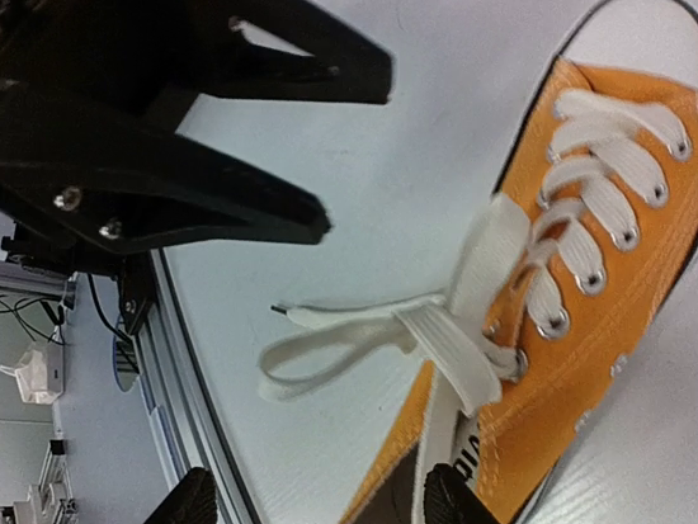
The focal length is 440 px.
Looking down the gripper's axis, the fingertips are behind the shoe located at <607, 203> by 4 centimetres.
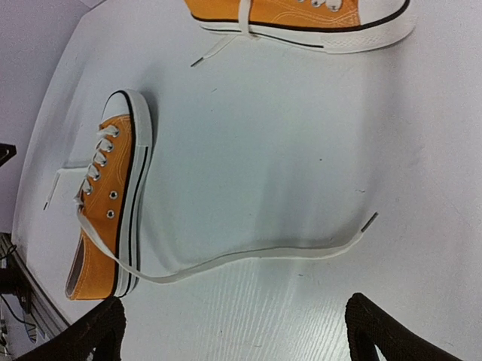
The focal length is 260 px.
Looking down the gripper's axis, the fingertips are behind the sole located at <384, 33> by 13 centimetres.
